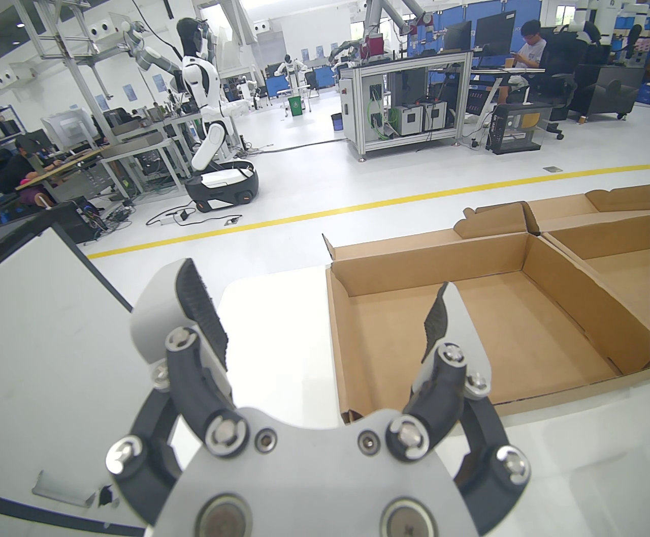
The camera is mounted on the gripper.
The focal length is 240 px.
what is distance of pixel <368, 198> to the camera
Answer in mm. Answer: 2149mm
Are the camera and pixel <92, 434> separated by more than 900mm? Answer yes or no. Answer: No
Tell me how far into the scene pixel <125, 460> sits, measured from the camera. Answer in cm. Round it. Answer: 6cm
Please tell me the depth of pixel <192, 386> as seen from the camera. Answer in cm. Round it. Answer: 7cm
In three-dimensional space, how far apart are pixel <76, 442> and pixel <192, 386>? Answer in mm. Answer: 494mm
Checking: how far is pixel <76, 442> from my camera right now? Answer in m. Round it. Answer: 0.34m
